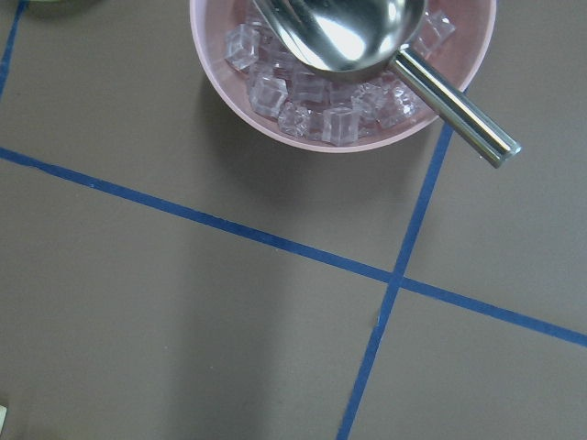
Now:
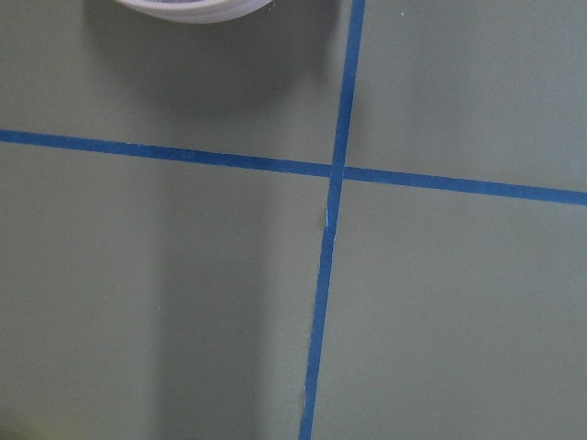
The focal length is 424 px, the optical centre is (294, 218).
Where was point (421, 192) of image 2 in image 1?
[466, 313]
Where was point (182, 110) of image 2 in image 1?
[270, 198]
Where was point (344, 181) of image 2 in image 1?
[400, 289]
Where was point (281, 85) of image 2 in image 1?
[361, 195]
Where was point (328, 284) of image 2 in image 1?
[367, 377]
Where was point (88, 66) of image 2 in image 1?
[194, 142]
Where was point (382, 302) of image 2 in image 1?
[412, 402]
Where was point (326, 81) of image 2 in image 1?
[402, 199]
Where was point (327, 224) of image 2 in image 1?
[378, 324]
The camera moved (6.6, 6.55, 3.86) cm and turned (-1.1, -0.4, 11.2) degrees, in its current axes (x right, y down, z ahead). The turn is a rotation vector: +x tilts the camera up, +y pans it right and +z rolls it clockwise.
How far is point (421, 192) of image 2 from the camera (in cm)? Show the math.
Match in image 1: (466, 313)
Lens distortion: small
Without the rotation = (466, 313) rotated by (1.1, 0.4, -11.2) degrees = (483, 269)
Shift in y = 269 - 192 = 77 px
Pixels from centre = 269 - 218 = 51 px
Depth = (focal length * move down - pixels from centre * move ahead) / shift = (424 * 6.55 - 51 * 3.86) / 77 = (2777.2 - 196.86) / 77 = 2580.34 / 77 = 33.5 cm
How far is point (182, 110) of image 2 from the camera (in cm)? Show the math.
Match in image 1: (270, 198)
Lens distortion: small
Without the rotation = (270, 198) rotated by (1.1, 0.4, -11.2) degrees = (269, 195)
Shift in x = 269 - 182 = 87 px
Pixels from centre = 269 - 294 = -25 px
Depth = (focal length * move right - pixels from centre * move ahead) / shift = (424 * 6.6 - (-25) * 3.86) / 87 = (2798.4 - (-96.5)) / 87 = 2894.9 / 87 = 33.3 cm
